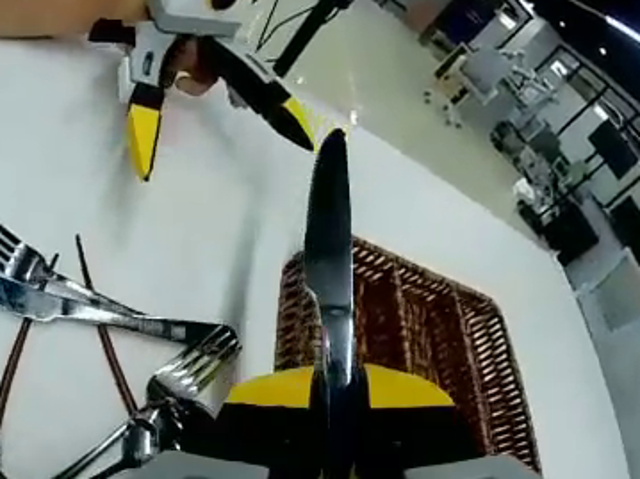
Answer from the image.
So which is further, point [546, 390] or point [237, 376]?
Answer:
point [546, 390]
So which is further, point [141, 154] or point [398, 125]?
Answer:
point [398, 125]
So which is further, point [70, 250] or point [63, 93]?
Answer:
point [63, 93]
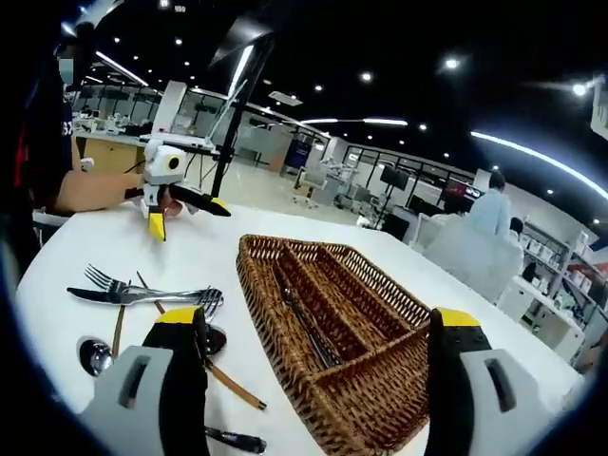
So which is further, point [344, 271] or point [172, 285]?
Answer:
point [344, 271]
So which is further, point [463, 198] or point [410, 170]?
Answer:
point [410, 170]
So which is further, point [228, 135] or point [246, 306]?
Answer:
point [228, 135]
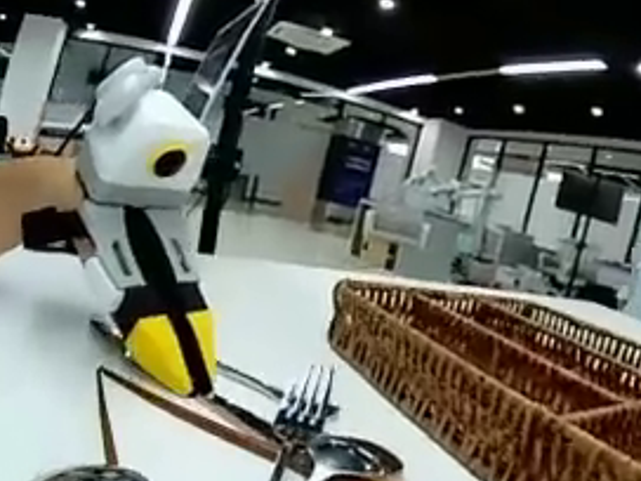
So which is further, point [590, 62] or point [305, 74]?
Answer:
point [305, 74]
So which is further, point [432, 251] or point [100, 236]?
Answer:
point [432, 251]
